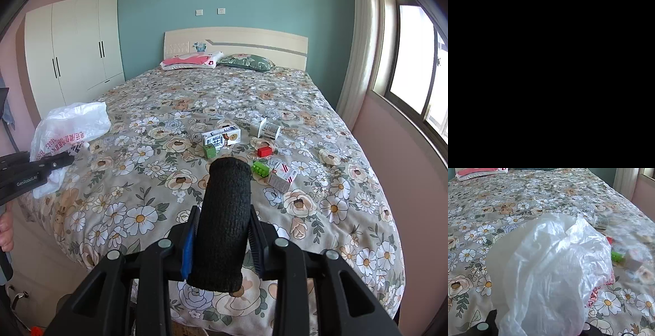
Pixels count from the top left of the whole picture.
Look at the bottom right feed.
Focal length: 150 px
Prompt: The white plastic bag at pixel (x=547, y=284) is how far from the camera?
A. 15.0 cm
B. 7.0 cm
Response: B

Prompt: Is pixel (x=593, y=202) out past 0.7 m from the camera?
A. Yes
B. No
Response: A

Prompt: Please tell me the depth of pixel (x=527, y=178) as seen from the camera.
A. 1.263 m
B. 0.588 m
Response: A

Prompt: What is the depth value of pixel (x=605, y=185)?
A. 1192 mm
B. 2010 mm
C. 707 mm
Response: A

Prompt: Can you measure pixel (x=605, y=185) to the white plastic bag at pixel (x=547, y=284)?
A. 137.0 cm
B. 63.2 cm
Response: A

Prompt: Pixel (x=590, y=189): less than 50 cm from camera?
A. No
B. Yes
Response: A

